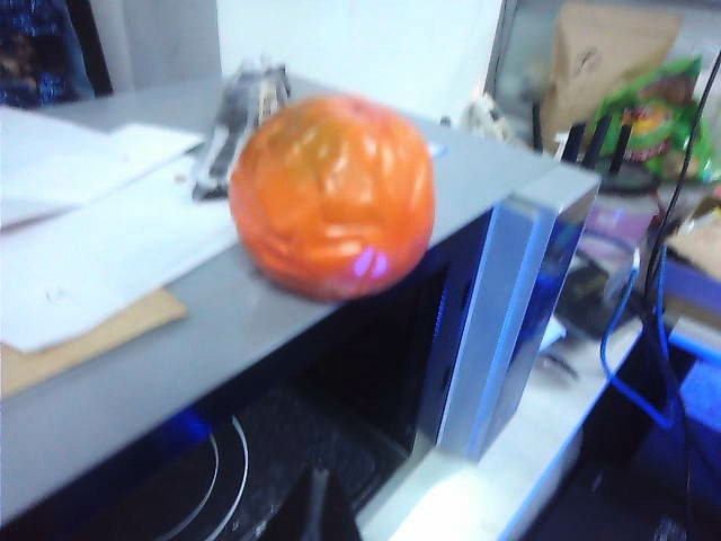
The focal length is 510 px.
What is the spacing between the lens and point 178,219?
0.24 m

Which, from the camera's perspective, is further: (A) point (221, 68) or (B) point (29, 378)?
(A) point (221, 68)

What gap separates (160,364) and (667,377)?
2.130 ft

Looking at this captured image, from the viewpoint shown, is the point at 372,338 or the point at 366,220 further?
the point at 372,338

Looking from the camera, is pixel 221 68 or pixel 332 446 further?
pixel 221 68

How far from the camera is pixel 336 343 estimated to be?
0.22 meters

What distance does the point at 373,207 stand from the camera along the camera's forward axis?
167mm

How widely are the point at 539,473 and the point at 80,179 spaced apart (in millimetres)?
415

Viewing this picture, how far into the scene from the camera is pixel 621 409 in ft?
2.38

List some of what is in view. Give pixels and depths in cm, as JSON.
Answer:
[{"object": "orange", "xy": [334, 194], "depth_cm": 16.2}]

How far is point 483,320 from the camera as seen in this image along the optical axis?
35.7 cm

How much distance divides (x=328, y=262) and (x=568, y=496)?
66.0 centimetres

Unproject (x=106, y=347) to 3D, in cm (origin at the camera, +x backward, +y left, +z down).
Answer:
(-17.2, 8.8, 2.6)

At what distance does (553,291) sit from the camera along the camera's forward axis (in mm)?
380

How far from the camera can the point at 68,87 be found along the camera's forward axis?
1.575ft

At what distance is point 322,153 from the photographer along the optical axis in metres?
0.16

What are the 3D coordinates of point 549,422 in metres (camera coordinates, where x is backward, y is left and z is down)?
(-0.499, -0.174, 0.147)

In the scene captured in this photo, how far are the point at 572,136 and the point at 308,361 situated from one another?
0.48 metres
